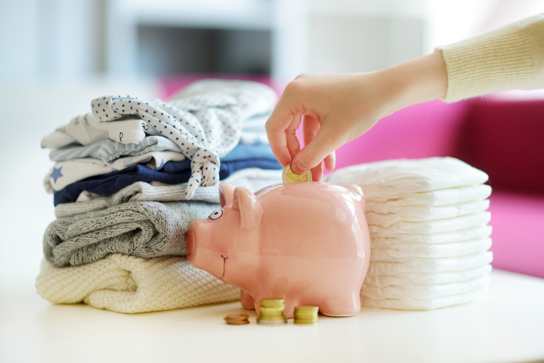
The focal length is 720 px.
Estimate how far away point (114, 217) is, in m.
0.63
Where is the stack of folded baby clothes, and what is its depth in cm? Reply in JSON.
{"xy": [147, 195], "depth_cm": 63.6}
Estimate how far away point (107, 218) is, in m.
0.63
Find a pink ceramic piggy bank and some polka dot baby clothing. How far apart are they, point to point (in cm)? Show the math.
Pink ceramic piggy bank: pixel (288, 245), depth: about 60.8 cm
Polka dot baby clothing: pixel (183, 128), depth: about 66.8 cm
Difference in the image plane: about 14.0 cm
Depth difference = 66.8 - 60.8 = 6.0 cm
Total distance = sqrt(difference in the image plane^2 + depth difference^2) = sqrt(14.0^2 + 6.0^2) = 15.2 cm
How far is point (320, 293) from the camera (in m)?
0.61
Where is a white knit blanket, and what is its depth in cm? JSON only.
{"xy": [134, 285], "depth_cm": 64.8}
